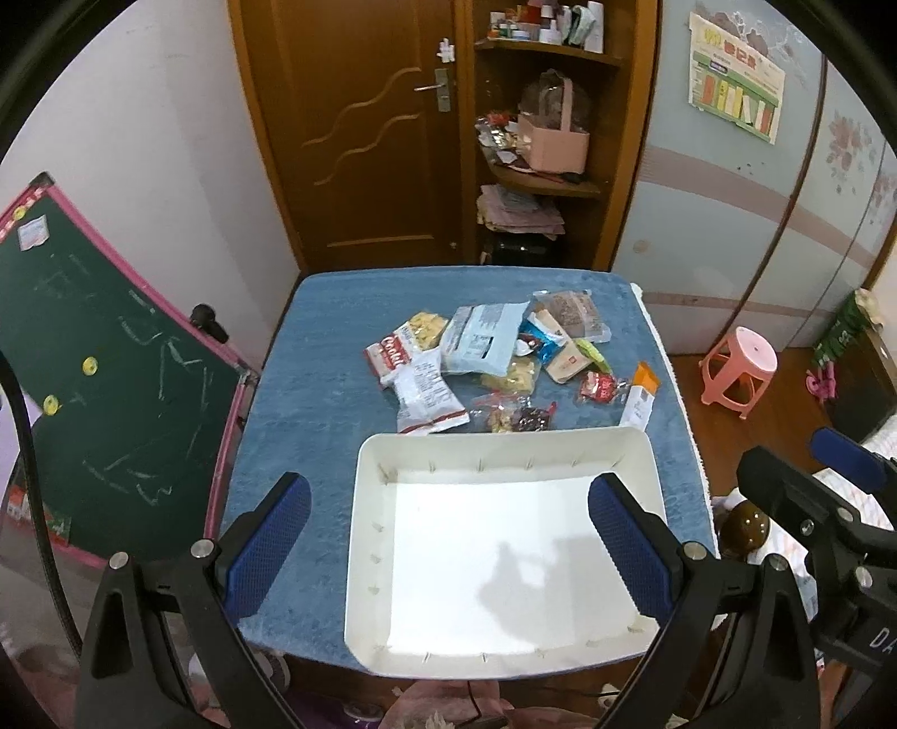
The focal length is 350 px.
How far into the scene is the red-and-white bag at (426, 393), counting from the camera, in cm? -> 42.3
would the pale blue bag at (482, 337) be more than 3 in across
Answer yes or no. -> yes
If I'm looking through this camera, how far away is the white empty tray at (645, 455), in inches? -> 12.9
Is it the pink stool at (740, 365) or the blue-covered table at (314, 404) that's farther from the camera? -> pink stool
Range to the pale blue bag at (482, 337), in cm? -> 47.3
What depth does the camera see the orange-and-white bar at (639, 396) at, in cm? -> 42.6
